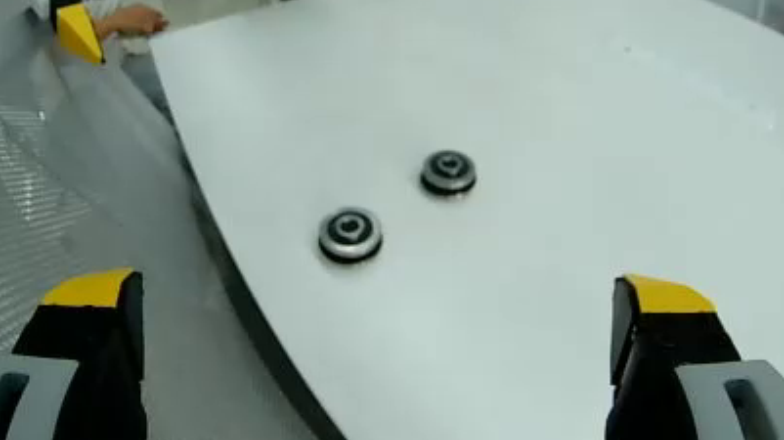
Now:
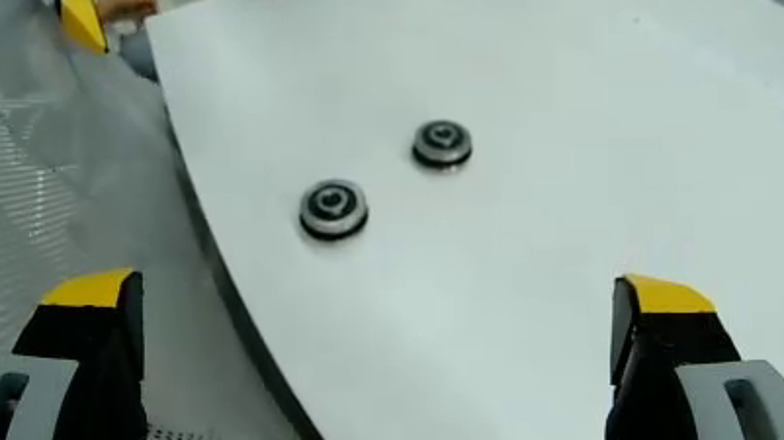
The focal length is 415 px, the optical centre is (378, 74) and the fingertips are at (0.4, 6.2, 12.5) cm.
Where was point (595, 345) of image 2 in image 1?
[594, 353]
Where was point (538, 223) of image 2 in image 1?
[540, 247]
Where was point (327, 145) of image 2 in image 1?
[335, 172]
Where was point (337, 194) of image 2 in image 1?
[354, 221]
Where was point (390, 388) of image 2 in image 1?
[407, 400]
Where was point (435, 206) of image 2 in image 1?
[444, 232]
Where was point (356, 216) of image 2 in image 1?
[372, 241]
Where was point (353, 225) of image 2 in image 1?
[369, 249]
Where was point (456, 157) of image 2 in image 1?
[462, 185]
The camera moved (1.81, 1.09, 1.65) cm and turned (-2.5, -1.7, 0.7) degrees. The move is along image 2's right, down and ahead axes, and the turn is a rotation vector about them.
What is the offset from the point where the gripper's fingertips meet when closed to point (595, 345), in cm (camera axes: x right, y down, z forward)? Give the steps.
Same point in image 1: (594, 353)
Lens distortion: too large to triangulate
Depth ~ 16.5 cm
Right of the camera ~ 11.7 cm
Down from the camera ~ 14.5 cm
From the fingertips = (right, down, depth) - fingertips = (11.7, 14.5, 16.5) - (0.4, 6.2, 12.5) = (11.3, 8.3, 4.0) cm
Between the fingers? no
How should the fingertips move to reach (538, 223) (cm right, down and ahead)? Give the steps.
Same point in image 1: (540, 247)
Lens distortion: too large to triangulate
Depth ~ 24.4 cm
Right of the camera ~ 10.5 cm
Down from the camera ~ 9.7 cm
From the fingertips = (right, down, depth) - fingertips = (10.5, 9.7, 24.4) - (0.4, 6.2, 12.5) = (10.1, 3.5, 11.9) cm
Between the fingers? no
